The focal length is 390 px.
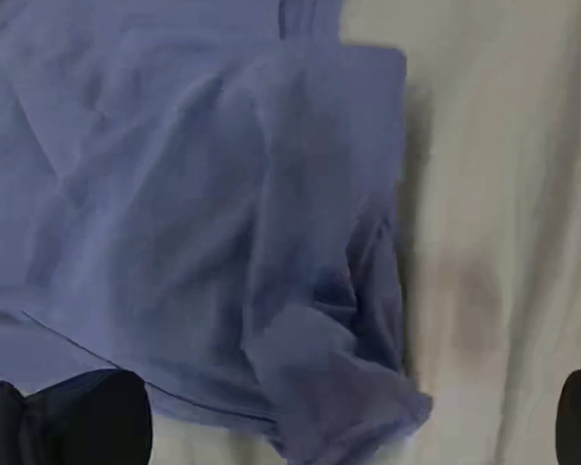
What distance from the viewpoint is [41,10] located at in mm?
327

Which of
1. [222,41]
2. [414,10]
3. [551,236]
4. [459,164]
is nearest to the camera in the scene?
[551,236]

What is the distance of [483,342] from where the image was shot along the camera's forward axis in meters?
0.147

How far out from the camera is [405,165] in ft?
0.567

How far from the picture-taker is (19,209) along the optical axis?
0.239 metres

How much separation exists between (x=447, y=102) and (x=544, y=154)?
0.054 meters

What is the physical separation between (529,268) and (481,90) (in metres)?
0.091

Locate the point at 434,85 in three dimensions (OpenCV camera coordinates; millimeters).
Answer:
(71, -74, 174)

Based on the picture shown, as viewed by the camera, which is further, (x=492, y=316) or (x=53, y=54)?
(x=53, y=54)

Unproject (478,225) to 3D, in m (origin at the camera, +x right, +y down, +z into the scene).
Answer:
(0.083, -0.002, 0.157)

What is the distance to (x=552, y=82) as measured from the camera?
0.155 m

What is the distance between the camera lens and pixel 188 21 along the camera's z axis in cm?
23.4

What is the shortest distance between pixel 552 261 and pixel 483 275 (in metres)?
0.032

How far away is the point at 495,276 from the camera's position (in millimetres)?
150

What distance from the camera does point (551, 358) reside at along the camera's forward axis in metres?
0.135

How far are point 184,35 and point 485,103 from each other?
195mm

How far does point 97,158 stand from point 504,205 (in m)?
0.232

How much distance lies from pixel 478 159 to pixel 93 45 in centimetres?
29.3

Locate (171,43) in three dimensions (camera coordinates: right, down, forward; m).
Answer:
(-0.084, -0.125, 0.233)

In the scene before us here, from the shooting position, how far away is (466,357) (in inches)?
5.86

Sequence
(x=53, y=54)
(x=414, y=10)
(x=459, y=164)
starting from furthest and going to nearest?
(x=53, y=54)
(x=414, y=10)
(x=459, y=164)

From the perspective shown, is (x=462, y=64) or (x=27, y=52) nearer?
(x=462, y=64)

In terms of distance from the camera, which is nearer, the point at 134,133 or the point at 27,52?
the point at 134,133
